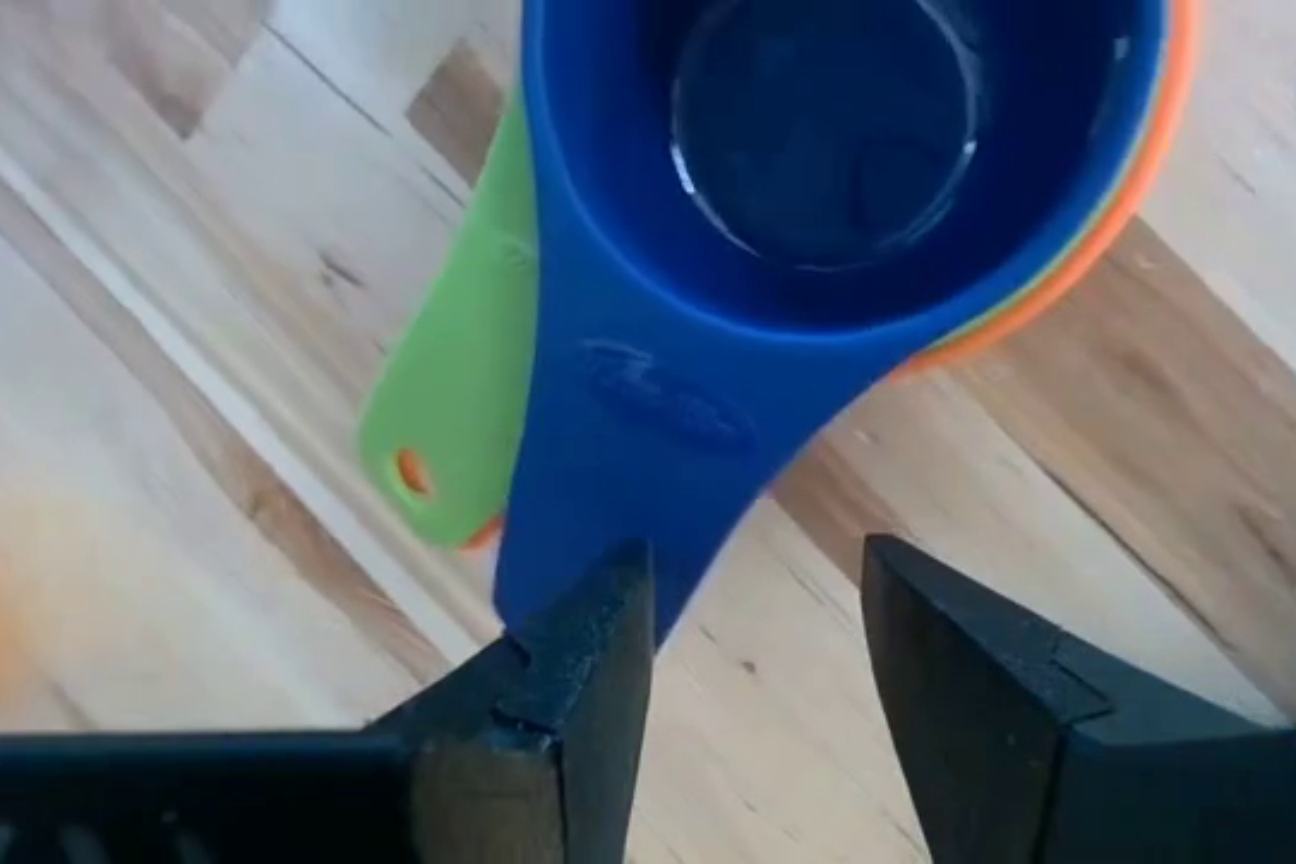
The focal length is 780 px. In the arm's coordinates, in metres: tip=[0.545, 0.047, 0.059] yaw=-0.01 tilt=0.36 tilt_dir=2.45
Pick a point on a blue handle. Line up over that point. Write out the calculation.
Blue handle: pixel (620, 445)
Spot straight below the gripper: (823, 487)
Error right in the image ~ -0.021 m
Error up in the image ~ 0.017 m
Image right, in the arm's axes = (cos(yaw), sin(yaw)) = (cos(-0.01), sin(-0.01)) = (1.000, -0.010)
Image up, in the arm's axes = (-sin(yaw), cos(yaw)) = (0.010, 1.000)
Move = error right * image right + error up * image up = -0.021 * (1.000, -0.010) + 0.017 * (0.010, 1.000) = (-0.021, 0.017) m
Goal = tip + move = (0.545, 0.047) + (-0.021, 0.017) = (0.524, 0.064) m
Length of the move = sqrt((-0.021)**2 + 0.017**2) = 0.027 m
Lined up to begin with (within 0.02 m)? 0.027 >= 0.02, so no
